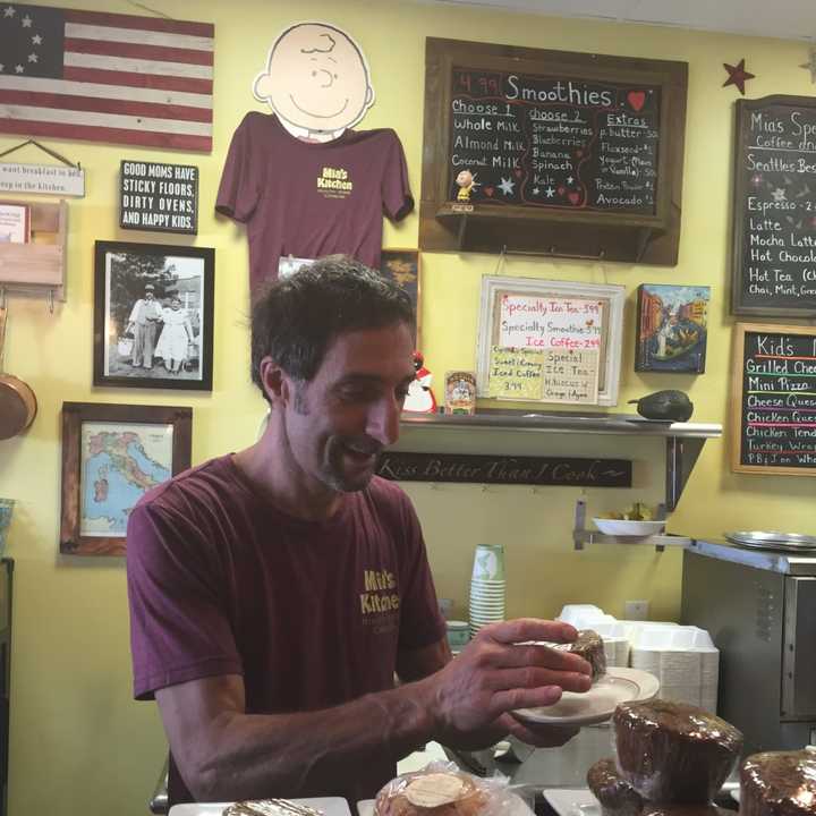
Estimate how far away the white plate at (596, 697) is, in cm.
116.3
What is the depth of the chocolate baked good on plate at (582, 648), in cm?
131.7
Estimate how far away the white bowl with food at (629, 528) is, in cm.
262.5
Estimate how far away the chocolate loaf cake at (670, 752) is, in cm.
77.1
